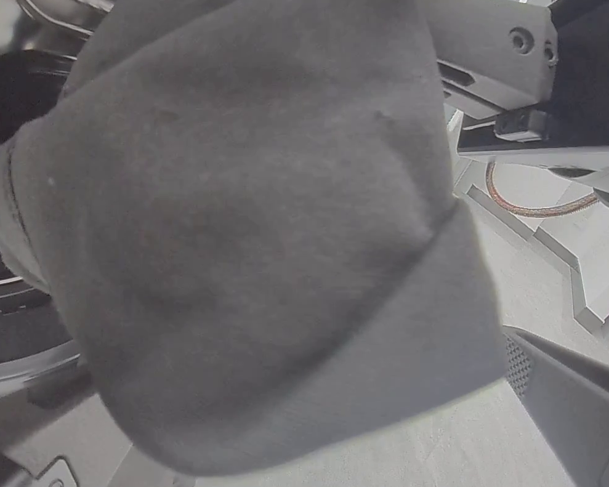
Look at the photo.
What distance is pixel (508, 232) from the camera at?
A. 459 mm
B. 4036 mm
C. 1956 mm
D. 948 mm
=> C. 1956 mm
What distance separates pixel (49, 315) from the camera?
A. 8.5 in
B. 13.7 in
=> A. 8.5 in
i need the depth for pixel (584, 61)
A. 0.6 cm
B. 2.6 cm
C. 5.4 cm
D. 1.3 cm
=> C. 5.4 cm
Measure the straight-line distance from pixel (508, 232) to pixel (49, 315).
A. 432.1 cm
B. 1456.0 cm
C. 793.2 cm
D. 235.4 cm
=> D. 235.4 cm
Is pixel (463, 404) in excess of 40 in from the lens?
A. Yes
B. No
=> B. No
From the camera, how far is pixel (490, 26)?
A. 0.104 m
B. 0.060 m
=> B. 0.060 m
